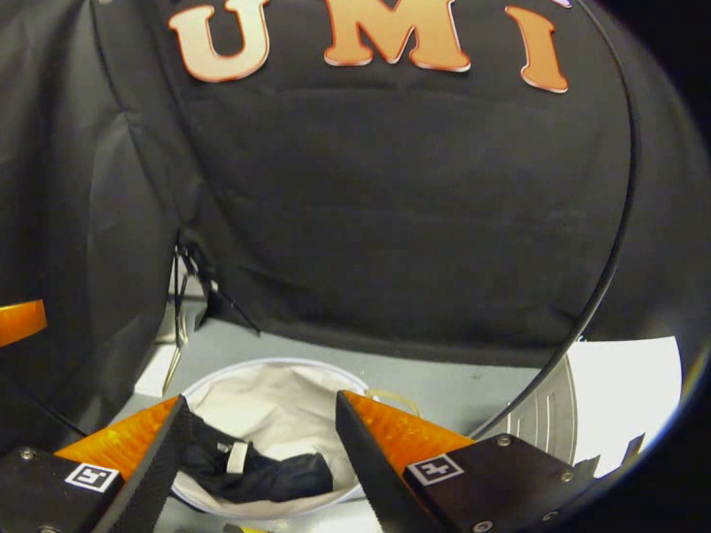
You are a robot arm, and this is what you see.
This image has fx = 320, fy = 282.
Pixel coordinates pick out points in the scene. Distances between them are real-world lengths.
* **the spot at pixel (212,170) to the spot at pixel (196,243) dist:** 33.4 centimeters
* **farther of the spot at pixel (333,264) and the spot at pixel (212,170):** The spot at pixel (333,264)
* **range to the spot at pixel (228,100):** 69.8 centimeters
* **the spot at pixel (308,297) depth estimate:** 115.3 centimeters
